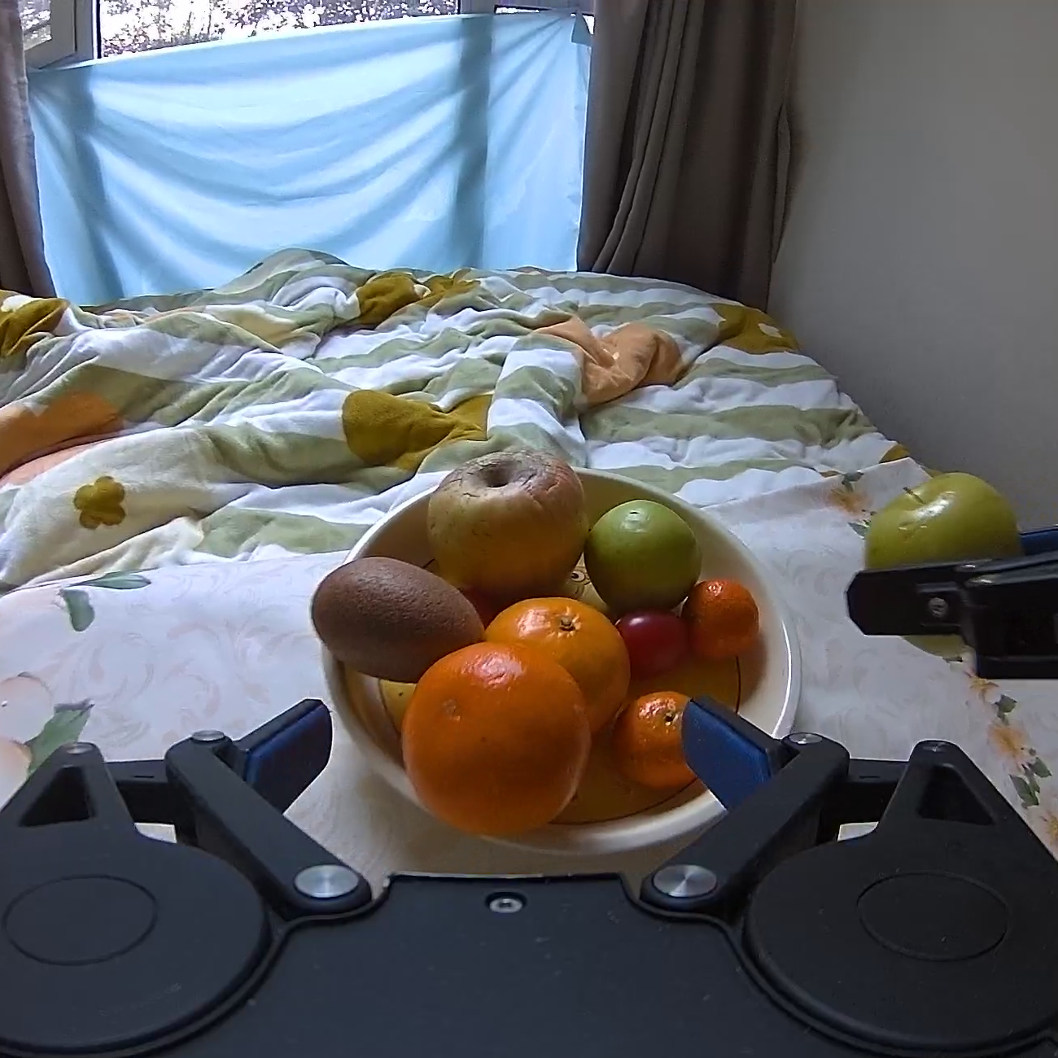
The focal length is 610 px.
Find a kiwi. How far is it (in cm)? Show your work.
Position in the image: (382, 615)
Endpoints: (331, 652), (445, 581)
Span in pixels = sqrt((445 - 331)**2 + (652 - 581)**2) = 134 px
Real span ~ 4.6 cm
Depth = focal length * real span / span in pixels = 610 * 4.6 / 134 = 20.9 cm
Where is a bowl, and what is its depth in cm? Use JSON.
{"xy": [761, 677], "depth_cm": 23.6}
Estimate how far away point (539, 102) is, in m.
1.063
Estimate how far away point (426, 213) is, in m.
1.208
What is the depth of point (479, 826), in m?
0.163
